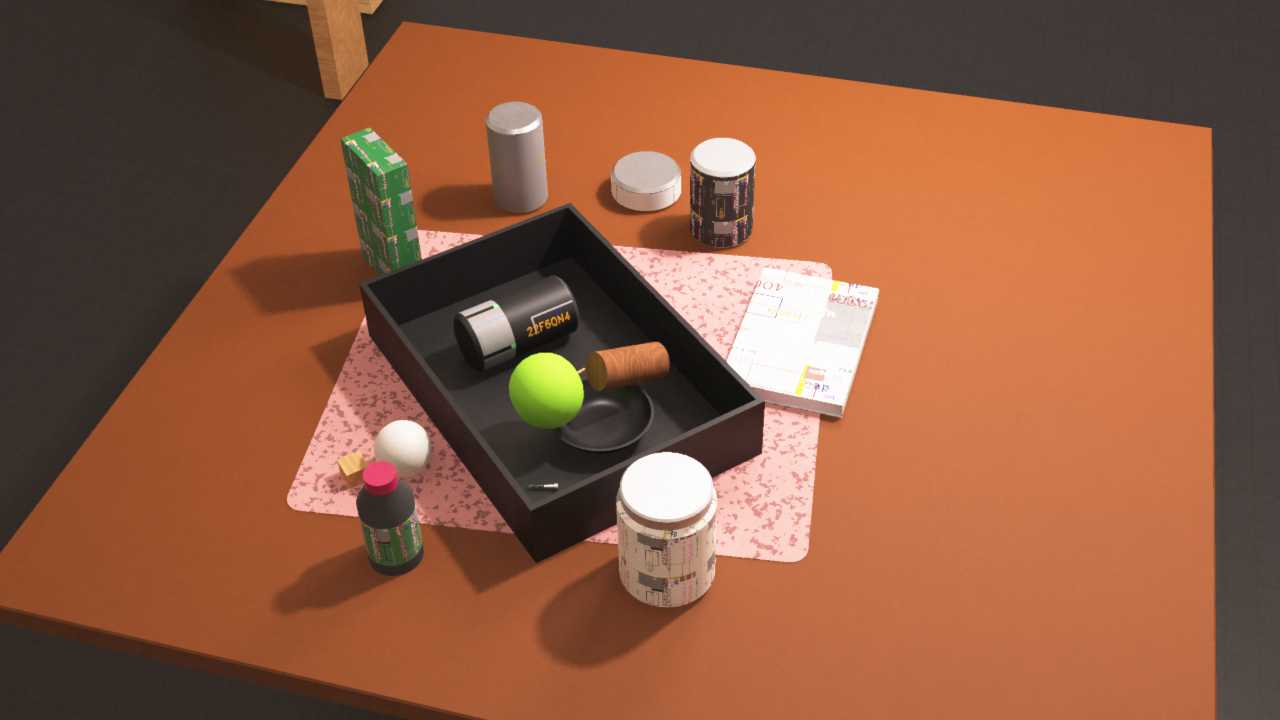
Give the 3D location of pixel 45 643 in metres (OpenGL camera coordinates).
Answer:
(-0.838, -0.399, -2.073)

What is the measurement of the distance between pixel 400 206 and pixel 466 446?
12.23 inches

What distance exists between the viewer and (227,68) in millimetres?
3169

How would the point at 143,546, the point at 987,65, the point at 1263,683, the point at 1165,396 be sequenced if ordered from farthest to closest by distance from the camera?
the point at 987,65, the point at 1263,683, the point at 1165,396, the point at 143,546

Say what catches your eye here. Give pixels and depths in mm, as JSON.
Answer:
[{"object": "block", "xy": [352, 469], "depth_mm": 1449}, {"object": "box", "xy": [381, 202], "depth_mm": 1581}]

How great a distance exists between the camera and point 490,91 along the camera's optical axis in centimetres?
197.6

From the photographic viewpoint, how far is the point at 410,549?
1363mm

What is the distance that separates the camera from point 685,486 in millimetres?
1288

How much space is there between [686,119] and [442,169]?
1.068 ft

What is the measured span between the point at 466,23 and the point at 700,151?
5.748 feet

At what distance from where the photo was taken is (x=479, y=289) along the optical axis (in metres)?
1.662

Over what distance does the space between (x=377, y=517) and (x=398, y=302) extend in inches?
13.85

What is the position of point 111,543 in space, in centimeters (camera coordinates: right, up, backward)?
(-50.7, -17.6, -141.2)

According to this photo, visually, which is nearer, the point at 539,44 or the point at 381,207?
the point at 381,207

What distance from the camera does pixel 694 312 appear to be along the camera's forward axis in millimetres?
1640

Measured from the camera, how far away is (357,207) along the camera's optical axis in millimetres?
1660

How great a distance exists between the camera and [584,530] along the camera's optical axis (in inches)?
54.90
